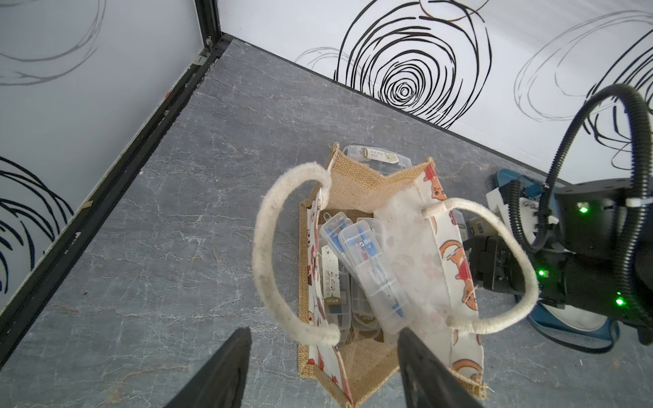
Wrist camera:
Input: How far across, left or right, is the canvas bag at 404,197 from the jaws?
Output: Right by 10.6 cm
Input: How far forward must the end effector still travel before its fingertips come level with the canvas bag at 404,197?
Output: 21.0 cm
